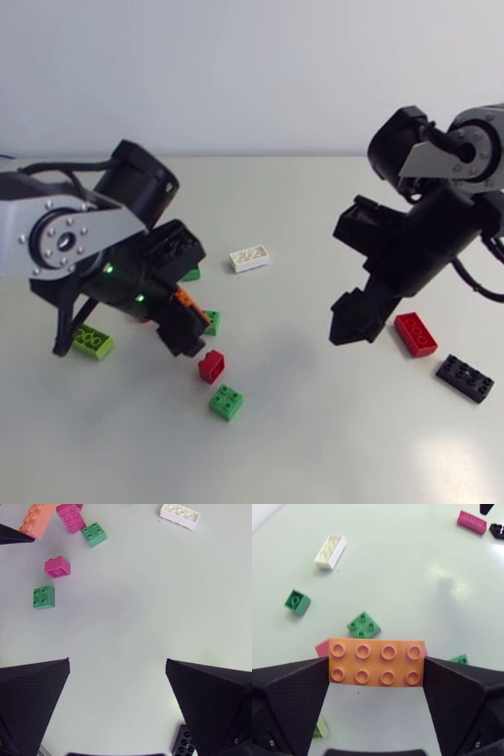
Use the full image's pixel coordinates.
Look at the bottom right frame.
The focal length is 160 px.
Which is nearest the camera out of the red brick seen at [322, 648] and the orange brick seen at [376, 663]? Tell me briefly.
The nearer one is the orange brick.
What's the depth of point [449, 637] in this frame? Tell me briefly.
Looks like 20.0cm.
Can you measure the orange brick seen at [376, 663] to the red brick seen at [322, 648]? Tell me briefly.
7.0cm
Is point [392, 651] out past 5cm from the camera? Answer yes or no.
yes
